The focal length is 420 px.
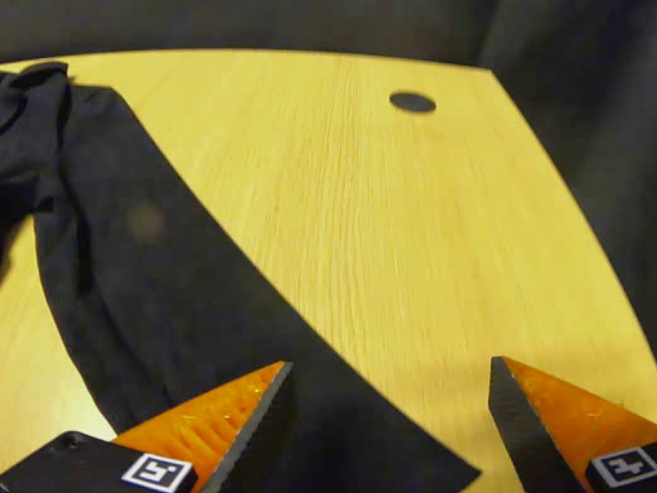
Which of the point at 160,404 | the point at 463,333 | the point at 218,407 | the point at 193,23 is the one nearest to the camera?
the point at 218,407

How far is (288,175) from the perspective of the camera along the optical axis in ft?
1.111

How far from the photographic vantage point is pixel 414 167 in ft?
1.183

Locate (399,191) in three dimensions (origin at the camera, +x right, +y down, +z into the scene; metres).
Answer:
(0.058, -0.052, 0.335)

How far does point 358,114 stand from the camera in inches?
16.44

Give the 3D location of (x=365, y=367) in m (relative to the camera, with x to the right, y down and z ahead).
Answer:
(0.019, 0.077, 0.225)

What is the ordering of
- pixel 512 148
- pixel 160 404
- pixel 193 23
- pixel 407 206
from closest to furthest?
pixel 160 404 → pixel 407 206 → pixel 512 148 → pixel 193 23

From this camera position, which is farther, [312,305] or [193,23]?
[193,23]

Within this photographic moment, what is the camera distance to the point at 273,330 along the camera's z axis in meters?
0.238

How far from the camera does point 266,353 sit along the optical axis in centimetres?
22.7

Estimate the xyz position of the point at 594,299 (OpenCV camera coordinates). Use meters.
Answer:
(0.197, 0.048, 0.264)

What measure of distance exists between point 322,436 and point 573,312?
19.7 cm

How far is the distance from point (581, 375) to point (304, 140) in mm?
319

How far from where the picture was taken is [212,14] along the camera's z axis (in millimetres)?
547

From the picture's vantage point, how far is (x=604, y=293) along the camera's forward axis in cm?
26.8

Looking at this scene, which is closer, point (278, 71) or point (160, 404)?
point (160, 404)

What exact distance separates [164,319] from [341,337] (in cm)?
10.8

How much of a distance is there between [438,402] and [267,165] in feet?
0.817

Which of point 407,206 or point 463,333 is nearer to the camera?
point 463,333

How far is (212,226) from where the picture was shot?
292 mm

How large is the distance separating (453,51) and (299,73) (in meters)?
0.281

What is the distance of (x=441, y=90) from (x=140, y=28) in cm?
51.1

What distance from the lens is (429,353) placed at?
0.233m
